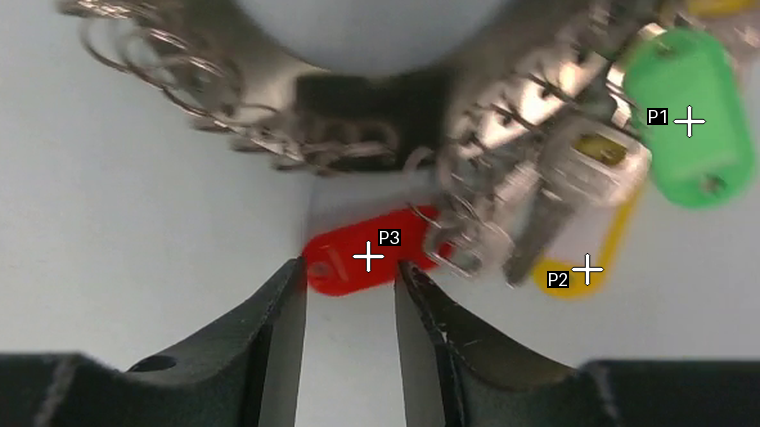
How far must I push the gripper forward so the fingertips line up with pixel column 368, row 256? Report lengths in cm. 0.6 centimetres
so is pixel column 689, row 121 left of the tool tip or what no
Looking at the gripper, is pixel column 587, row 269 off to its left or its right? right
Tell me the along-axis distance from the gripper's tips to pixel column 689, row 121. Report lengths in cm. 1.7 centimetres
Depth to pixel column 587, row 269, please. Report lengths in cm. 15.1 centimetres
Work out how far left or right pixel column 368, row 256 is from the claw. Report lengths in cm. right by 0.6 centimetres
